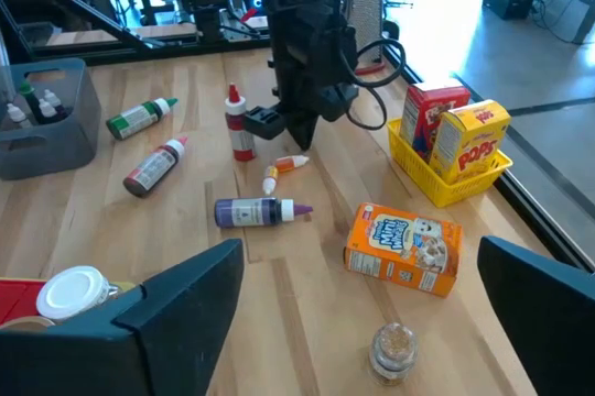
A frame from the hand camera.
How far does the yellow basket lie from the point of view of this shot (centimeters)? Round it. Write numbers in words.
Forty-six centimetres.
How wide is the orange cereal box from the gripper's point of view (centimeters)? Round it. Write numbers in words.
Eight centimetres.
Figure out the length of the orange cereal box. (in centimeters) Round it. Write numbers in words.
Twelve centimetres.
Of the two, the green-capped bottle @ <142, 116> and the purple bottle @ <259, 211>, which is closest to the camera?
The purple bottle.
